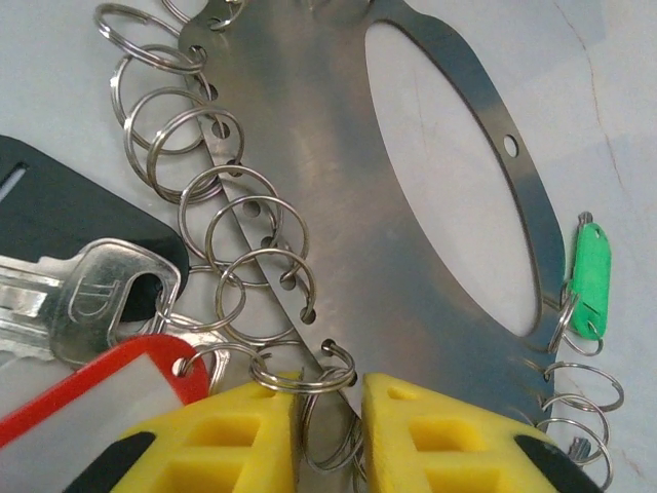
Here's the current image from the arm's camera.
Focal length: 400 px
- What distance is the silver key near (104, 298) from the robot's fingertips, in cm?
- about 5.3 centimeters
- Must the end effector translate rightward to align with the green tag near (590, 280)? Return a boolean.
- true
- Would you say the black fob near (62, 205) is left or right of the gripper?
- left
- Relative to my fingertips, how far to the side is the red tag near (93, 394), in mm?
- 41 millimeters left
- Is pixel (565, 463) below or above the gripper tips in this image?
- below
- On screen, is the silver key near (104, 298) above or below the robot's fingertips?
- above
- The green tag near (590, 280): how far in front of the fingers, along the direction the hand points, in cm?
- about 6.8 centimeters
